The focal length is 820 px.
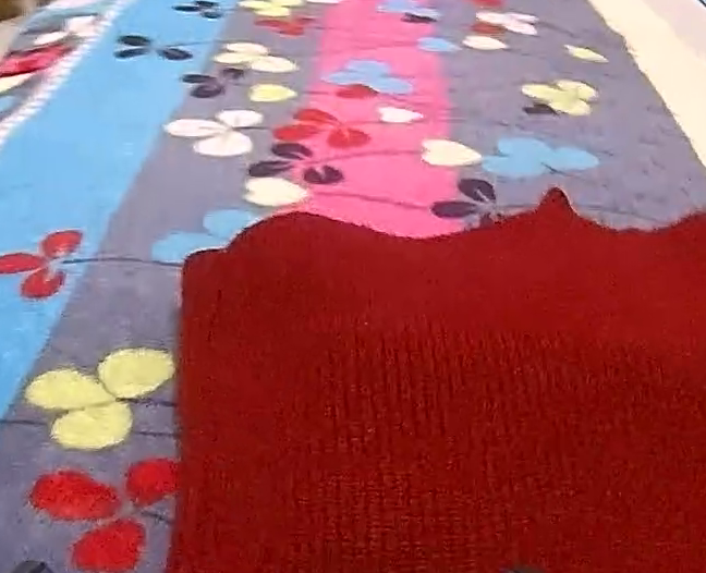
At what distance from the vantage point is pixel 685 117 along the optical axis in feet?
2.251

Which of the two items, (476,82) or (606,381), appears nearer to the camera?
(606,381)

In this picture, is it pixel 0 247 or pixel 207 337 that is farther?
pixel 0 247

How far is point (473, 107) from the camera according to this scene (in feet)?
2.120

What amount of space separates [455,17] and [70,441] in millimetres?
656

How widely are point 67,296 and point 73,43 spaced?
1.264 ft

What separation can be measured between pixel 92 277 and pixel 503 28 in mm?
558

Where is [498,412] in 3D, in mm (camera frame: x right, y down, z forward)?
(54, 45, 293)

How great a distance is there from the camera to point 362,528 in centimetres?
26.6

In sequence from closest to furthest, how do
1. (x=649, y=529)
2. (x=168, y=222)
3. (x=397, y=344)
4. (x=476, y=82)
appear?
(x=649, y=529), (x=397, y=344), (x=168, y=222), (x=476, y=82)

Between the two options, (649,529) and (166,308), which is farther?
(166,308)

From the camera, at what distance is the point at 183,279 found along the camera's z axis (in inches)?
15.48

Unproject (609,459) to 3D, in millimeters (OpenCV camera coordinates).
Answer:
(95, 61, 285)

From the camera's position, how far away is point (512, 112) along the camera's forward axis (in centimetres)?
64.4

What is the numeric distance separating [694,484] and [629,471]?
0.028 meters

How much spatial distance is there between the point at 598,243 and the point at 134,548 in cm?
29.3

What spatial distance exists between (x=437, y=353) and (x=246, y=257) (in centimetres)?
11.4

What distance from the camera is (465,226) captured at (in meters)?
0.501

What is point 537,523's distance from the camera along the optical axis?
0.878 feet

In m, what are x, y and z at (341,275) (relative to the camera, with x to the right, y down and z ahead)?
(-0.005, -0.005, 0.343)

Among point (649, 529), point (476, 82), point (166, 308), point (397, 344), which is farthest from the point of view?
point (476, 82)

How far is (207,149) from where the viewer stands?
1.827 ft

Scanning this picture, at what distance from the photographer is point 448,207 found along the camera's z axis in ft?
1.697
